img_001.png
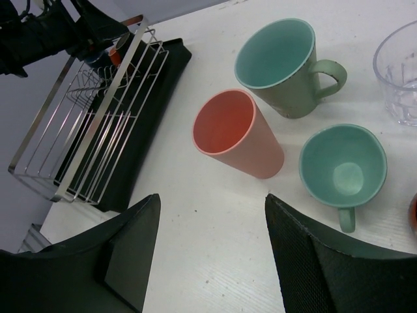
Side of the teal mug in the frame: right.
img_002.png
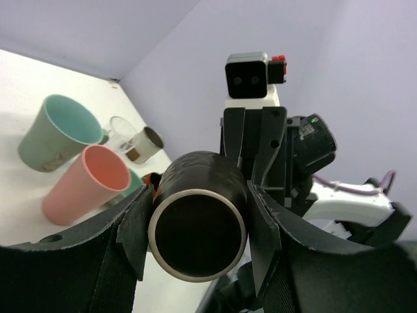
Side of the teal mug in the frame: left.
